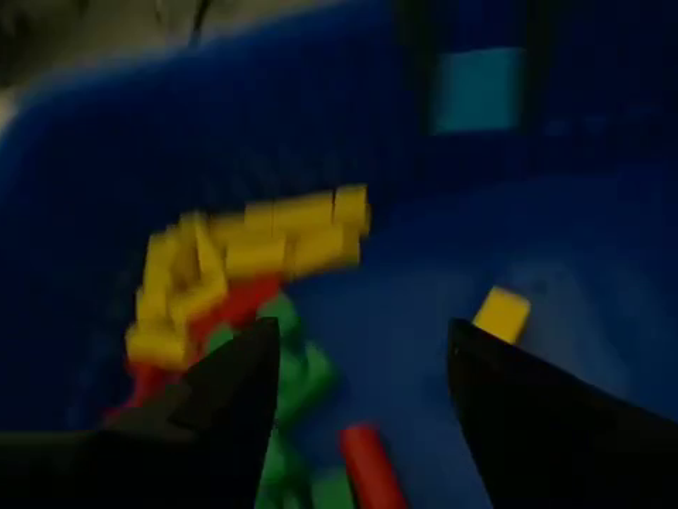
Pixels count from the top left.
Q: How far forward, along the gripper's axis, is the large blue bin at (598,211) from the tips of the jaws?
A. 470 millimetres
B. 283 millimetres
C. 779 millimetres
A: B.
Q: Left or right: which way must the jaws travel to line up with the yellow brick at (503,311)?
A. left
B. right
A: B.
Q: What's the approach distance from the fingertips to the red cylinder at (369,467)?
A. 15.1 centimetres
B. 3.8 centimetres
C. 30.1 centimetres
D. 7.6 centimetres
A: A.
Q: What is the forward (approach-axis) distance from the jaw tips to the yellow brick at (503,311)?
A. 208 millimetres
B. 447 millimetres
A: A.
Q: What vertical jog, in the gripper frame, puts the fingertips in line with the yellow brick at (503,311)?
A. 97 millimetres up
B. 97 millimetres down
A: B.
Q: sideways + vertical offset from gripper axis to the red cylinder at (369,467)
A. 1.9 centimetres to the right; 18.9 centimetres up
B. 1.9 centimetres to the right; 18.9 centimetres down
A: B.
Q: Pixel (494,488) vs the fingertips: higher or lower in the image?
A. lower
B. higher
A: A.
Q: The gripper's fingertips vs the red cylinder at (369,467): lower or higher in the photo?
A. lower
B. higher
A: B.
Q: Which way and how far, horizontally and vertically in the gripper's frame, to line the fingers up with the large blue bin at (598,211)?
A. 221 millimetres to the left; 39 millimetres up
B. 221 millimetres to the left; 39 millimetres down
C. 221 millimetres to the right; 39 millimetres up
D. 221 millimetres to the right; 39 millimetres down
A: D.
